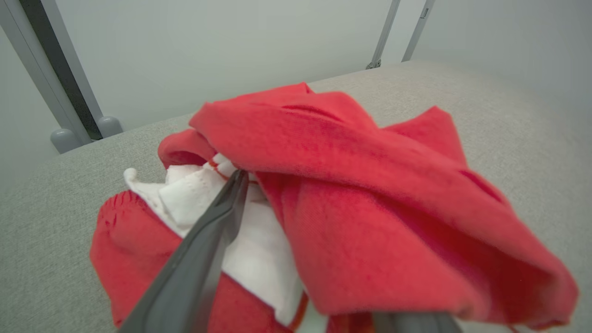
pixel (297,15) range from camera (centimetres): 59.6
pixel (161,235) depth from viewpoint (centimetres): 10.1
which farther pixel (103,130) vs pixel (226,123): pixel (103,130)
